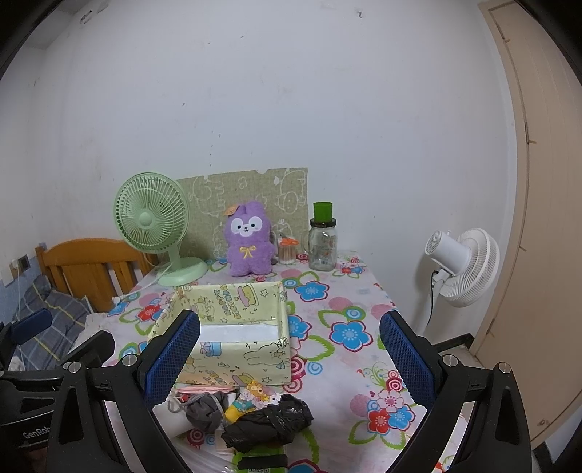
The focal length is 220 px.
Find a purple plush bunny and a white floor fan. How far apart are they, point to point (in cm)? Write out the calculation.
Purple plush bunny: pixel (249, 242), depth: about 60.5 cm
White floor fan: pixel (458, 266), depth: about 57.7 cm
Difference across the image: about 66.6 cm
Depth difference = 60.5 - 57.7 = 2.8 cm
Distance = sqrt(difference across the image^2 + depth difference^2) = sqrt(66.6^2 + 2.8^2) = 66.7 cm
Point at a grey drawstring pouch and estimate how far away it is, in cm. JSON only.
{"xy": [206, 409], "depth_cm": 19.7}
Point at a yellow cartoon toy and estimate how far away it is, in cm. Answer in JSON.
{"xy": [247, 398], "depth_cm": 23.2}
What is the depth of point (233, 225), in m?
0.626
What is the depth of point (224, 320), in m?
0.396
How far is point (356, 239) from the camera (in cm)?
74.1
